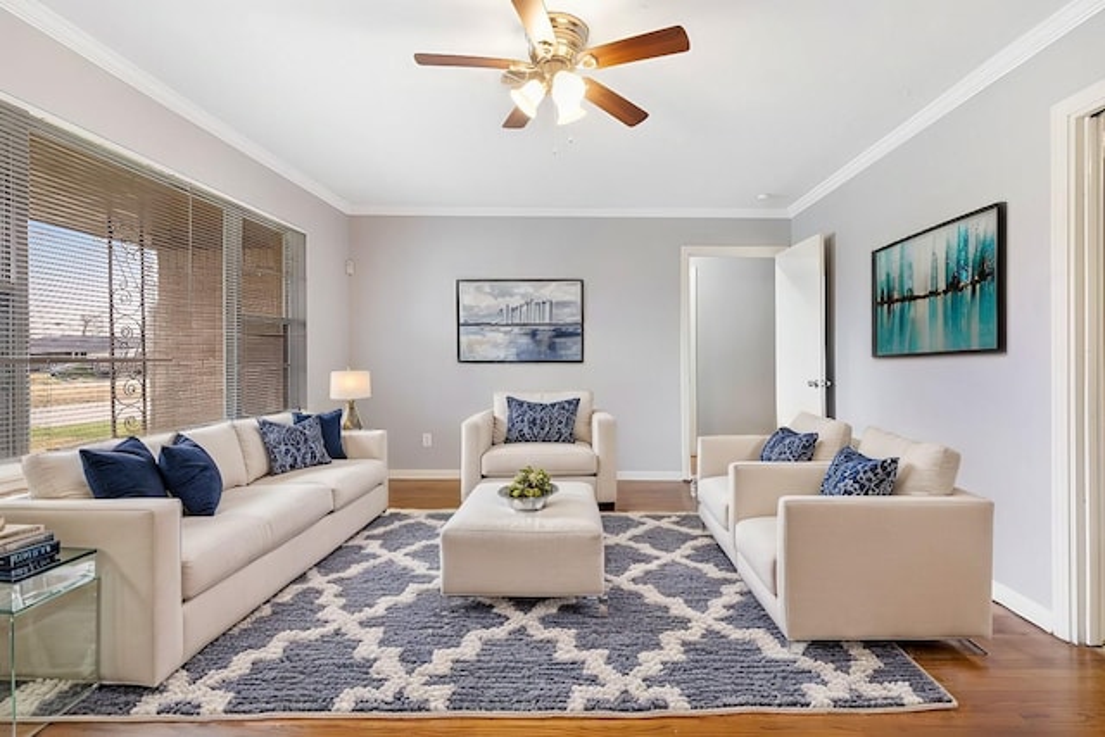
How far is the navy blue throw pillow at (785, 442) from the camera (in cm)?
300.7
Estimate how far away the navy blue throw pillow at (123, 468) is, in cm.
218.2
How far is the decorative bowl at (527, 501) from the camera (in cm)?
264.8
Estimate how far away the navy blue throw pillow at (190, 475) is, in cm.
246.1
